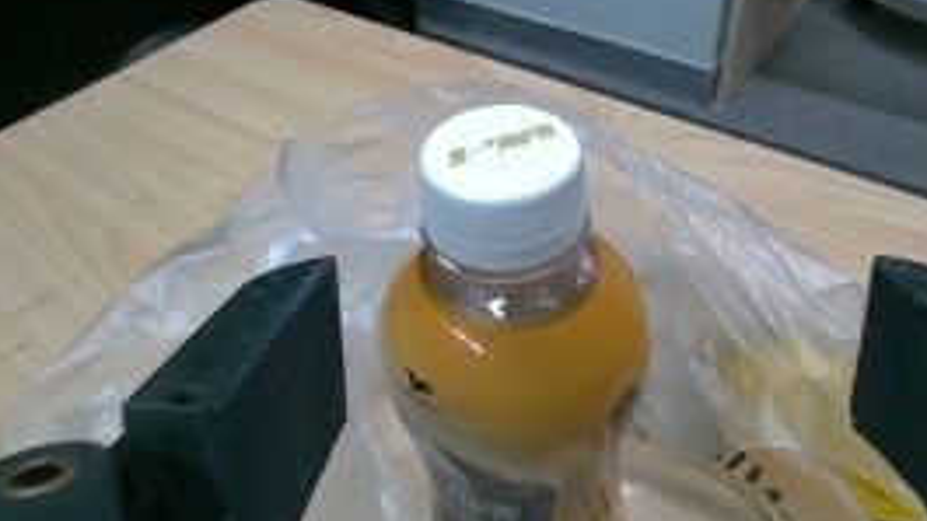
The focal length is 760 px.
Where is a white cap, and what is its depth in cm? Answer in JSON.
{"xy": [505, 211], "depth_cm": 12.8}
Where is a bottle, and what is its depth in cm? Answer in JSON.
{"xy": [512, 312], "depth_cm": 14.2}
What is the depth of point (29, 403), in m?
0.194
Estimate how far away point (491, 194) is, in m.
0.127
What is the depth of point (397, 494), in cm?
23.1
